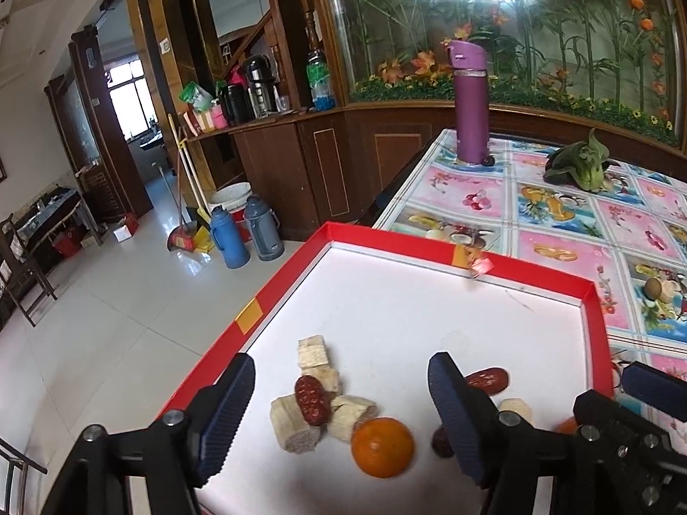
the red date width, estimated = 17 mm
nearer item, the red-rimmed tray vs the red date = The red date
